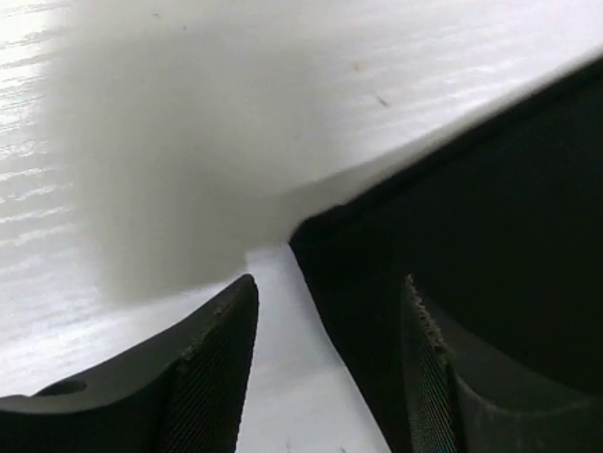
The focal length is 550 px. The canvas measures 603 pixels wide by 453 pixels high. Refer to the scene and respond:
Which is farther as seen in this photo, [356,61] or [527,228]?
[527,228]

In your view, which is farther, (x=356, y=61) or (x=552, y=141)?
(x=552, y=141)

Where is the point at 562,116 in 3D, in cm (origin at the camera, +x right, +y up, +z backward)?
(8.3, 3.5, -16.7)

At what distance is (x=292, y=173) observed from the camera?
15.1 cm

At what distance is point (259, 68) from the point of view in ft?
0.452

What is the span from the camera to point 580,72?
0.538 ft

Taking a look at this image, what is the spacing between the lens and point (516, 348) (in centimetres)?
19.9

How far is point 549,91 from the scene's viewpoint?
16.3cm

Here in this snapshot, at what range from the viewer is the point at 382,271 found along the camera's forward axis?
0.170 metres

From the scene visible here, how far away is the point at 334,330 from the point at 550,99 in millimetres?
100

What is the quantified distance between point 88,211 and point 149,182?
1.6 centimetres

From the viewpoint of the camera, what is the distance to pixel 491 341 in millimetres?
194

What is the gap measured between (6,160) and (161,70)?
4.1 centimetres

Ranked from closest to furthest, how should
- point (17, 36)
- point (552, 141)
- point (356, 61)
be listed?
point (17, 36), point (356, 61), point (552, 141)

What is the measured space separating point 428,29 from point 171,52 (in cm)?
6.8

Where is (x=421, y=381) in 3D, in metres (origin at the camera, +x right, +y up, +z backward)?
(0.021, -0.027, -0.095)

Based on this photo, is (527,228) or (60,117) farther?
(527,228)

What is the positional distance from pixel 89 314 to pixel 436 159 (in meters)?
0.107

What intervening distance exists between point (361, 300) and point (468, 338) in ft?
0.255

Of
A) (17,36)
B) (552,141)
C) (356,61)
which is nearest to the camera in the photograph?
(17,36)

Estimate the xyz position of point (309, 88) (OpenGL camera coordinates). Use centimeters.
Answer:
(0.2, 3.6, -14.3)

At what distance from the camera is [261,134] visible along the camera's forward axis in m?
0.144

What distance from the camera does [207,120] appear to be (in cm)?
13.9
